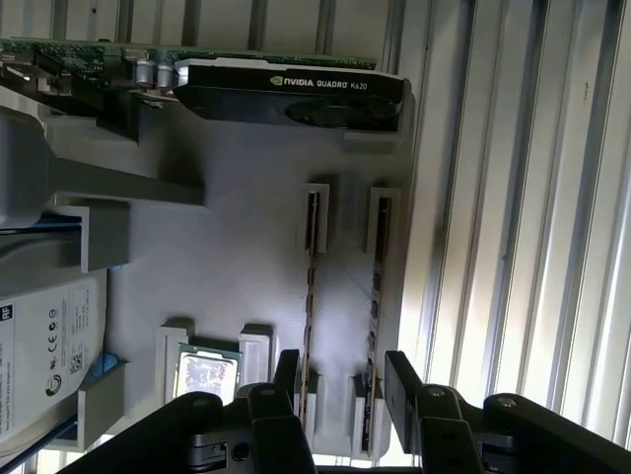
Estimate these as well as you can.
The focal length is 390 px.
Between the ram @ (375, 287) and point (488, 138), what's the distance in cm? Just the number.
10.6
What's the distance to the ram @ (375, 287) from the camera position in cm? Just the number.
21.0
Next: point (501, 373) or point (351, 60), which is closer to the camera?
point (351, 60)
Please tell me the depth of the grey tray @ (247, 277) as seen from the camera. (in cm) Just the number.
22.5
Where along the depth axis is point (488, 138), counting from the camera in cm? Just the number.
21.9
Tell me if point (420, 73) is nearer to the camera than 30 centimetres. True or false?
true
Give me the range from the camera to point (315, 280). (in cm) Just the number.
22.3
Tell me how far it is between point (501, 373) and the grey tray @ (247, 277). (in cm) Just the number.
15.9
